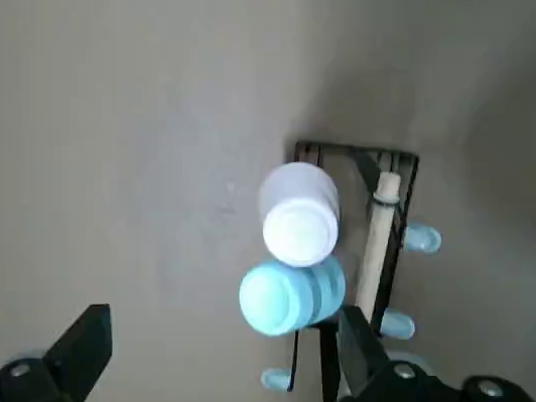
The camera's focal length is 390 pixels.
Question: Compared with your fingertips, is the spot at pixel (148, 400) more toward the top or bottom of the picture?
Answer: Bottom

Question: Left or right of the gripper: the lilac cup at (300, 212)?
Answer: Right

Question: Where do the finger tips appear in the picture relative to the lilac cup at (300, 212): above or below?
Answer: Below

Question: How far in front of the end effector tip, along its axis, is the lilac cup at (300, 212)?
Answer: 13.0 cm

